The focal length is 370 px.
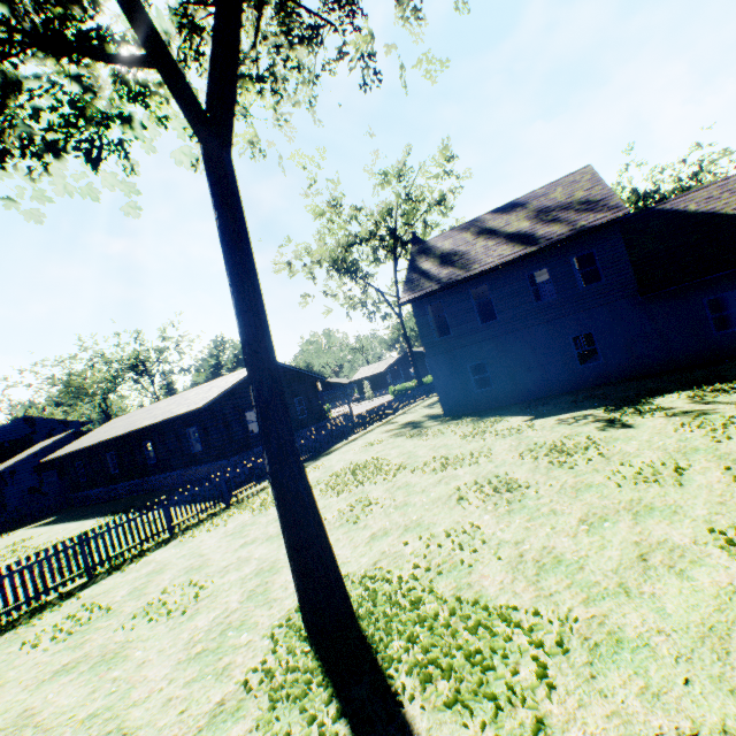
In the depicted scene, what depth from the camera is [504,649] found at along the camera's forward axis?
3891 mm

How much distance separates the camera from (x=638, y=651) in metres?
3.45

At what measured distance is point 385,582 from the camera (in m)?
5.85

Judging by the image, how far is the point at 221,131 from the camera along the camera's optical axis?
5.21m

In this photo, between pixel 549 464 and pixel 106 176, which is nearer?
pixel 549 464

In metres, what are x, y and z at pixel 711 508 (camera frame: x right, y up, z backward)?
(4.94, -2.03, -5.29)

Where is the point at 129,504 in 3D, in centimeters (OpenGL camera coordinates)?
(-1512, -863, -2331)

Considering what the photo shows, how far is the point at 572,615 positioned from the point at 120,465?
3157cm

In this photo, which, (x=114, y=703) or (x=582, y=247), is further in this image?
(x=582, y=247)

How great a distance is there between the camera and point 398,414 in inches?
1161

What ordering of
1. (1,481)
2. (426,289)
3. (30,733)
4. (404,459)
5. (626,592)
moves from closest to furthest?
(626,592), (30,733), (404,459), (426,289), (1,481)

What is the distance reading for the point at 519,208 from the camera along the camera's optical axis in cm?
2139

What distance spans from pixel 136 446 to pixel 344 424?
1541 centimetres

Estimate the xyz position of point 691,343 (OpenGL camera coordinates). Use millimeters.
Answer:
(13573, 1037, -15430)

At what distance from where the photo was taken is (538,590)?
4656mm

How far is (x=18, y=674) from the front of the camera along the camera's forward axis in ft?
20.8

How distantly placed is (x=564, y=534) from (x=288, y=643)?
14.4 ft

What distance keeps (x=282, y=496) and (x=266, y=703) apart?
7.22ft

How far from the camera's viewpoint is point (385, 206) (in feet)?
104

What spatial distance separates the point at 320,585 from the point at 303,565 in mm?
354

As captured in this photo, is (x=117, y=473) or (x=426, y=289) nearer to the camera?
(x=426, y=289)

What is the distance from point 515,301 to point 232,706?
59.9 ft

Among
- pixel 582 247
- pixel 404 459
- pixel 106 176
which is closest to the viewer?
pixel 106 176
